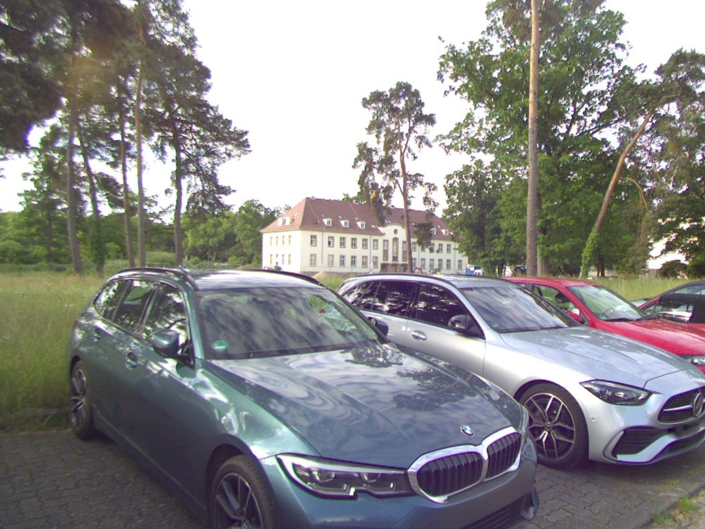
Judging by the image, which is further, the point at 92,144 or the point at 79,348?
the point at 92,144

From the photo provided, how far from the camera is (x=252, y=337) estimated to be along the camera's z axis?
4644mm

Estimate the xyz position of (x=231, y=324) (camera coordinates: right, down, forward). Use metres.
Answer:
(-1.18, 0.57, 5.48)

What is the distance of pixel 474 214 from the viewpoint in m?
75.0

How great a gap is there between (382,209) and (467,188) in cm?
1962

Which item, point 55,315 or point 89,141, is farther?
point 89,141

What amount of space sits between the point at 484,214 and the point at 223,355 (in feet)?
245

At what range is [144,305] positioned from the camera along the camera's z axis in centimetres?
422

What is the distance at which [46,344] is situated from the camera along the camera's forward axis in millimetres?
5696

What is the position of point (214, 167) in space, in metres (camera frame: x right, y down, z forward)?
(-11.94, -8.17, 49.04)

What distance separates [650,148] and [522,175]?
10742 mm

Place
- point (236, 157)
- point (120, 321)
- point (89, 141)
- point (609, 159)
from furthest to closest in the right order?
point (609, 159) → point (236, 157) → point (89, 141) → point (120, 321)

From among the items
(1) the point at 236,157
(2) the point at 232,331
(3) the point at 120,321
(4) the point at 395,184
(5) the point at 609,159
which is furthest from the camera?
(4) the point at 395,184

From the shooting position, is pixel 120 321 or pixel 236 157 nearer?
pixel 120 321

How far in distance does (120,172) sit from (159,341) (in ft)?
143

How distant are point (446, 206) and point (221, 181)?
128ft

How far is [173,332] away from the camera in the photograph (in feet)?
11.1

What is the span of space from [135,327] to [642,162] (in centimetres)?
4970

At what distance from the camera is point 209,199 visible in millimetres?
50661

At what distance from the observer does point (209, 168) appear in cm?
5018

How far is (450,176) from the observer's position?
255 feet

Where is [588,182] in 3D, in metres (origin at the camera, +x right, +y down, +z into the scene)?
(22.77, -7.63, 50.83)

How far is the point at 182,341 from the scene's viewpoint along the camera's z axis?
3.56 m
